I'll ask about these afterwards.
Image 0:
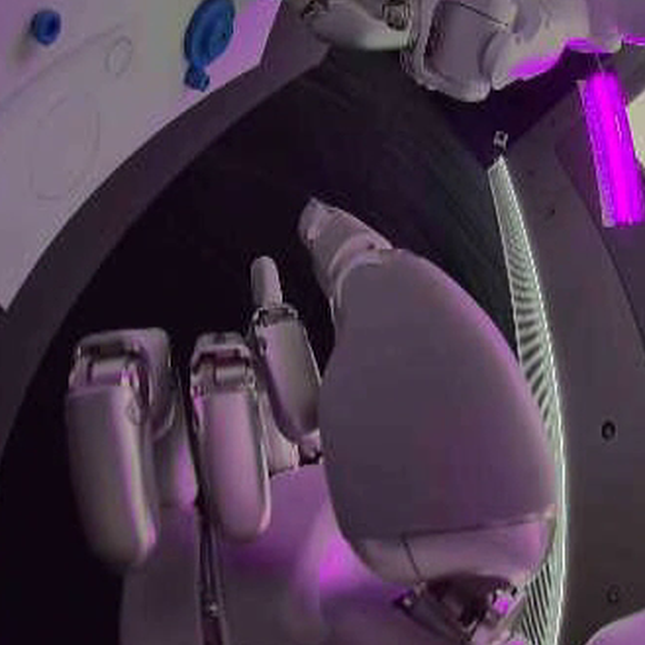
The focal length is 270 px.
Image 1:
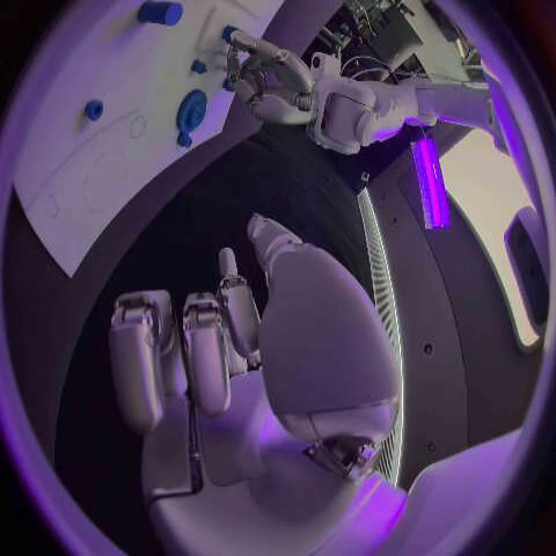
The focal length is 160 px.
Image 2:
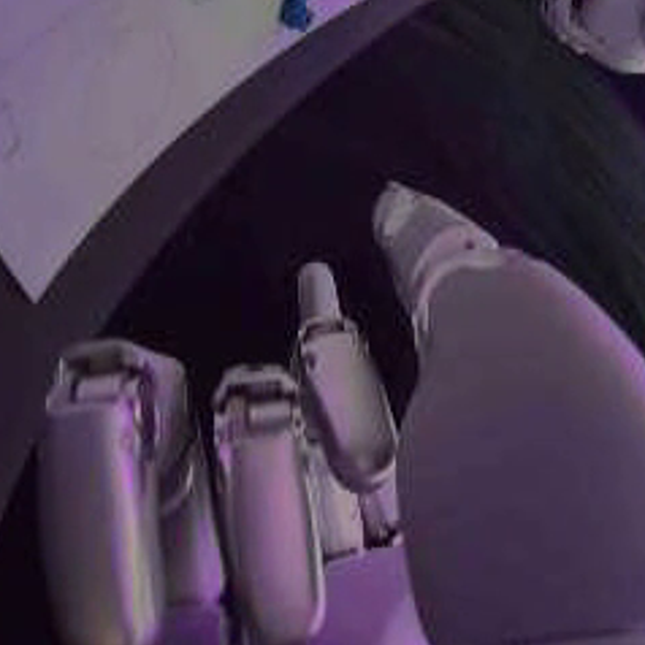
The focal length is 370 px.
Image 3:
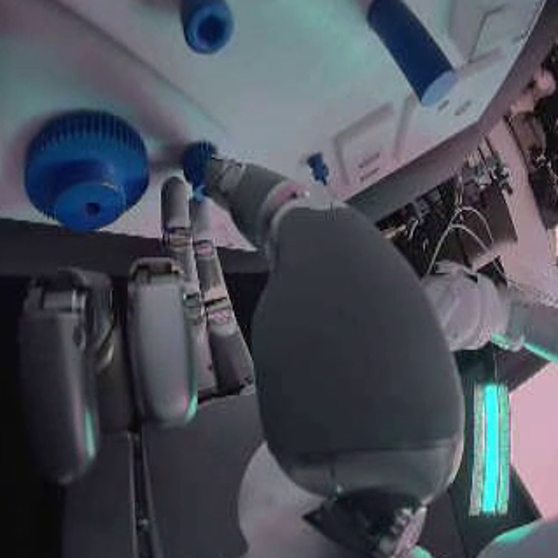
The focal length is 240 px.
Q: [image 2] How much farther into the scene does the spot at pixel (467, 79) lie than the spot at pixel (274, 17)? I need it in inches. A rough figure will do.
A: Seen from the camera, the spot at pixel (467, 79) lies further off than the spot at pixel (274, 17) by about 36 inches.
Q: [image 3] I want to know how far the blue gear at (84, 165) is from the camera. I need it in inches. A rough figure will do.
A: Measured from the camera, the blue gear at (84, 165) is 3 inches away.
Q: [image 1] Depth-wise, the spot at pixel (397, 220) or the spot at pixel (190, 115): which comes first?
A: In the depth comparison of the spot at pixel (397, 220) and the spot at pixel (190, 115), the closer one is the spot at pixel (190, 115).
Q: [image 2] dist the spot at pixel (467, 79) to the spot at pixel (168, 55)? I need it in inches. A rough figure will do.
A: The spot at pixel (467, 79) and the spot at pixel (168, 55) are 51 inches apart.
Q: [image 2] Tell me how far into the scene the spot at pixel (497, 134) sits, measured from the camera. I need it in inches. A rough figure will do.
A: Along the camera's viewing axis, the spot at pixel (497, 134) is 44 inches out.
